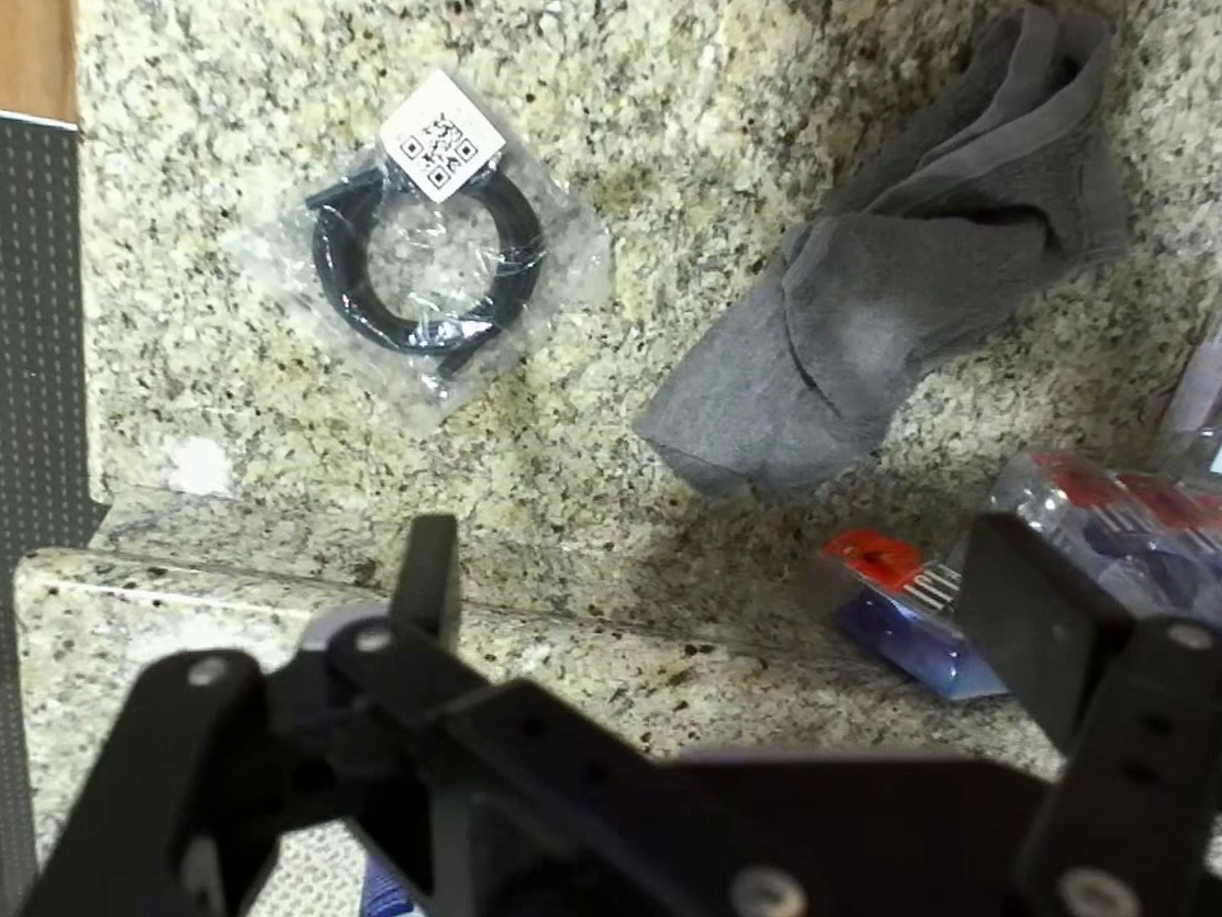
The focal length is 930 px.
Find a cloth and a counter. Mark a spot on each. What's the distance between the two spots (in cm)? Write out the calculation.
Cloth: at (843, 333), depth ≈ 51.2 cm
Counter: at (665, 77), depth ≈ 51.7 cm
Gap across the image ≈ 17.3 cm
Depth gap = 51.7 − 51.2 = 0.5 cm
Total distance = √(gap across the image² + depth gap²) = √(17.3² + 0.5²) = 17.3 cm
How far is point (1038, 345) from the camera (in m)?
0.608
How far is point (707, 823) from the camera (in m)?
0.075
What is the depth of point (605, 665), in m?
0.588
